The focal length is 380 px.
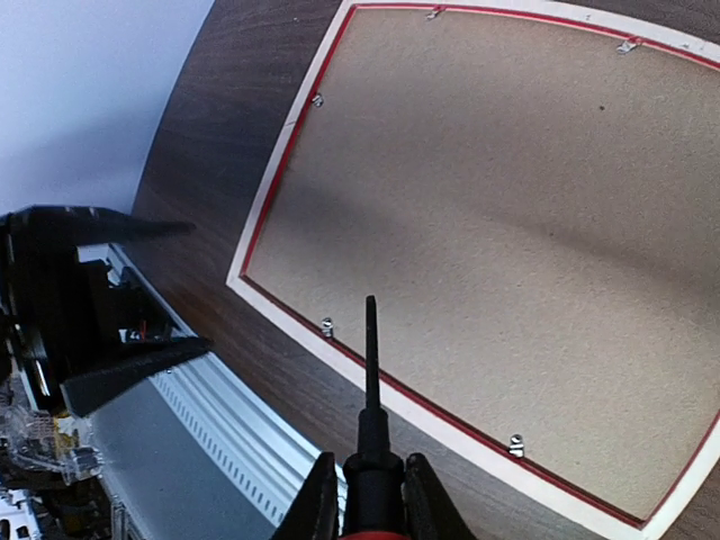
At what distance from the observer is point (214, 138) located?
1.499 ft

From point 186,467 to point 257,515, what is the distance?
0.148 m

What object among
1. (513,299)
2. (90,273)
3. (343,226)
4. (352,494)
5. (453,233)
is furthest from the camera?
(343,226)

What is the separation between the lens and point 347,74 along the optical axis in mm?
331

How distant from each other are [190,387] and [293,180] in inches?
11.54

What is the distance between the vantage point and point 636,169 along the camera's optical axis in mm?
196

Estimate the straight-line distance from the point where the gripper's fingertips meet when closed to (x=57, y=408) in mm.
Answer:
164

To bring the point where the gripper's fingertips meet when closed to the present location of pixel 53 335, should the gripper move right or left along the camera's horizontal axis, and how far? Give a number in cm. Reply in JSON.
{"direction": "left", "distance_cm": 14.7}

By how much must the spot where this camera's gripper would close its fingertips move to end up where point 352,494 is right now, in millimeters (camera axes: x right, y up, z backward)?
(-4, 6, 19)

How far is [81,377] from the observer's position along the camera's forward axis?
0.440ft

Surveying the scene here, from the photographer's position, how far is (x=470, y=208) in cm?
25.7

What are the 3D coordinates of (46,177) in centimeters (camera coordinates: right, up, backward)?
(-53.5, 15.2, -47.2)

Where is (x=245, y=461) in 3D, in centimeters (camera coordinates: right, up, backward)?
(-13.4, -21.7, -37.5)

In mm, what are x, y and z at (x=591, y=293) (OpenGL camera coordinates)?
(141, -16, -210)

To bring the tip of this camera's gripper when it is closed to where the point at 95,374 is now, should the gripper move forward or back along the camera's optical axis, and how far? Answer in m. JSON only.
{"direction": "forward", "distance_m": 0.046}

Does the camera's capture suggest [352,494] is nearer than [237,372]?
Yes

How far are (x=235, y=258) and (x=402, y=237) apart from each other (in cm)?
19.4

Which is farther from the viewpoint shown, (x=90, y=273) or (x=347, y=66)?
(x=347, y=66)

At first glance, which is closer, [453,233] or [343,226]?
[453,233]

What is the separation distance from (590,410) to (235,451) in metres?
0.363

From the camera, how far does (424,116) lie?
282mm

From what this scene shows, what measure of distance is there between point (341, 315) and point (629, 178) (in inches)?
9.38

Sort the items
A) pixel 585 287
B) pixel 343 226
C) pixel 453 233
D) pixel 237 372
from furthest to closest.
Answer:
1. pixel 237 372
2. pixel 343 226
3. pixel 453 233
4. pixel 585 287

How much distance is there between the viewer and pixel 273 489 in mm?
351

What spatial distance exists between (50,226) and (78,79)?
547 mm

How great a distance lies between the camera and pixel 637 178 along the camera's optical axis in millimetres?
196

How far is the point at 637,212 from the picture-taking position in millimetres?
195
